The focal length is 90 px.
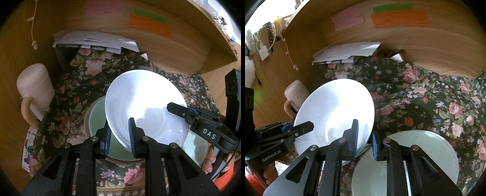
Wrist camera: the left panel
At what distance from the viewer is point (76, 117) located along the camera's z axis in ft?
0.683

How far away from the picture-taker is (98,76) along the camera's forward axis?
0.295 metres

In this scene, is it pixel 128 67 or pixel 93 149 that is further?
pixel 128 67

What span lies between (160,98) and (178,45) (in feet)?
1.222

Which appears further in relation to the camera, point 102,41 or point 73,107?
point 73,107

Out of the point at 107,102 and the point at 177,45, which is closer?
the point at 107,102

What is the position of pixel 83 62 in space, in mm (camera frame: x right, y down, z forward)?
(-110, -105, 246)

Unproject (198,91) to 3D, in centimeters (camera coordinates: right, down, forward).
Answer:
(49.3, -3.7, 43.3)

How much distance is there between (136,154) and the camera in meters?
0.064

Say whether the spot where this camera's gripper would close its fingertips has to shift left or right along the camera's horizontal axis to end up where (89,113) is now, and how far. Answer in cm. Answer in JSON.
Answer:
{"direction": "left", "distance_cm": 5.8}

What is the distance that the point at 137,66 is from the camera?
0.316m

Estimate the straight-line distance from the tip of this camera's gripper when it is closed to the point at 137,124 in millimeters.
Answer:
34

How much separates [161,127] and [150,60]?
1.182 ft

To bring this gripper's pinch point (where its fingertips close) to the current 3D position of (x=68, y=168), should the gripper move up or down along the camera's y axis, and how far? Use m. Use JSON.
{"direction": "down", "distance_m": 0.017}

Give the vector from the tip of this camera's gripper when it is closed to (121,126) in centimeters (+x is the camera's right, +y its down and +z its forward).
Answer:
(0.1, 1.0, 0.5)

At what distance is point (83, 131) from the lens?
18.9 cm

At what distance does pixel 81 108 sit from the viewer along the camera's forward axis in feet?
0.750

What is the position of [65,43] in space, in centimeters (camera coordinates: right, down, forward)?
(-15.5, -15.3, 19.4)

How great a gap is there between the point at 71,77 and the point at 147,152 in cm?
29.1

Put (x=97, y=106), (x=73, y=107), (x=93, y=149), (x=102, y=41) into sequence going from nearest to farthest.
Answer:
1. (x=93, y=149)
2. (x=97, y=106)
3. (x=102, y=41)
4. (x=73, y=107)

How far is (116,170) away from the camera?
141mm

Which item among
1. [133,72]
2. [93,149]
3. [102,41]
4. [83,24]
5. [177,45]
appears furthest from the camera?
[177,45]

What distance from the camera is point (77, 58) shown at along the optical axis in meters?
0.233

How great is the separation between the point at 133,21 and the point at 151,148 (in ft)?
1.333

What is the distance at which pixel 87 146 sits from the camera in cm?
6.6

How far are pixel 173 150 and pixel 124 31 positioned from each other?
1.323 feet

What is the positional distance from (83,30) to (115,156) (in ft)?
1.404
